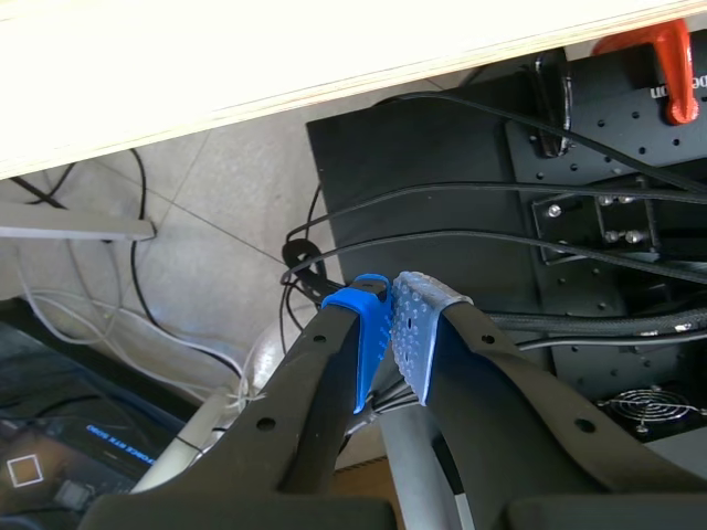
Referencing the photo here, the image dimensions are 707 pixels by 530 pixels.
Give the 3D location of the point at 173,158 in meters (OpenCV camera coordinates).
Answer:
(-0.358, -0.227, 0.849)

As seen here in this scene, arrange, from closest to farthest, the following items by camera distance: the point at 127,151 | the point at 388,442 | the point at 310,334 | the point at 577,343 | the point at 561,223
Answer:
1. the point at 310,334
2. the point at 577,343
3. the point at 561,223
4. the point at 388,442
5. the point at 127,151

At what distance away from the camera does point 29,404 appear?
0.73 metres

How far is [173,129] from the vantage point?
13.5cm

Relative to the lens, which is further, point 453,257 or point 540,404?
point 453,257

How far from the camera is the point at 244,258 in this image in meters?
0.87

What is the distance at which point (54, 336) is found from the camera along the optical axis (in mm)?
772

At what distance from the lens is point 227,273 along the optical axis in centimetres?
86.7

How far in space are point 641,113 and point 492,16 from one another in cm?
30.0

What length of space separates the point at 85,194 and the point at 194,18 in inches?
34.62

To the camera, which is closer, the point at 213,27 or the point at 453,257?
the point at 213,27

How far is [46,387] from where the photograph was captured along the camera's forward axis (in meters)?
0.74

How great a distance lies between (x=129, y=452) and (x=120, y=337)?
25.7cm

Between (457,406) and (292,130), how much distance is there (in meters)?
0.83

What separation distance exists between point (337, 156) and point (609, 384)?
0.30 metres

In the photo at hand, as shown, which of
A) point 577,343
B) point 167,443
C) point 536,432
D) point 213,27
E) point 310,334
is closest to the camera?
point 536,432

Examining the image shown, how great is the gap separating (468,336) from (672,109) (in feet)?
1.25

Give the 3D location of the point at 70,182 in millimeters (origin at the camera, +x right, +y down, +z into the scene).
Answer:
(-565, -180, 848)

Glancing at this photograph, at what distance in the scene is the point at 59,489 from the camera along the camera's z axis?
64.5cm

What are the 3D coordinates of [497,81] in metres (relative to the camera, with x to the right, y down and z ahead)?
(0.114, -0.156, 0.349)

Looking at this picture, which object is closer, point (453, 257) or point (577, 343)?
point (577, 343)

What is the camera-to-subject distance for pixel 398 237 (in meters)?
0.32

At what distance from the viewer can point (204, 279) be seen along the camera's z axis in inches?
34.05
